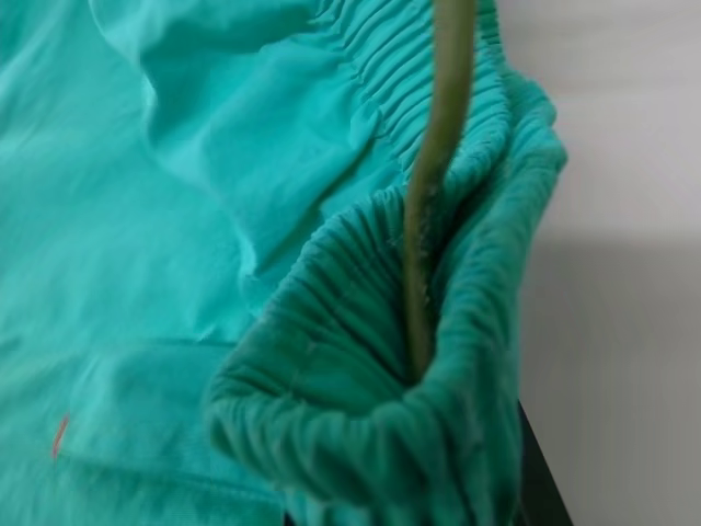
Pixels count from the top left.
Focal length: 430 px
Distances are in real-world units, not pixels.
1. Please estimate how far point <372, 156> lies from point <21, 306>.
15.2 cm
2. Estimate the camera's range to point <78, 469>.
13.5 cm
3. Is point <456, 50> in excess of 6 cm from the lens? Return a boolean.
True
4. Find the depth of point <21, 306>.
16.6 cm
